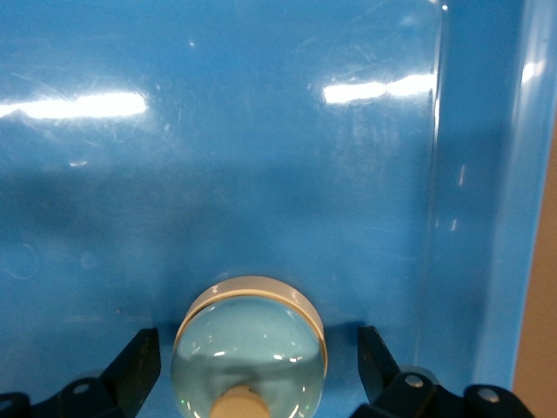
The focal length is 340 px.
Can the camera see the pale blue domed bell right now?
Yes.
From where this photo was taken, how far away is the spot at [231, 113], in centimetres? Digits only.
13.0
Between the spot at [201, 49] and the spot at [469, 396], which is at greater depth?
spot at [201, 49]
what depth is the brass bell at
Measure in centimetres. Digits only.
Not in view.
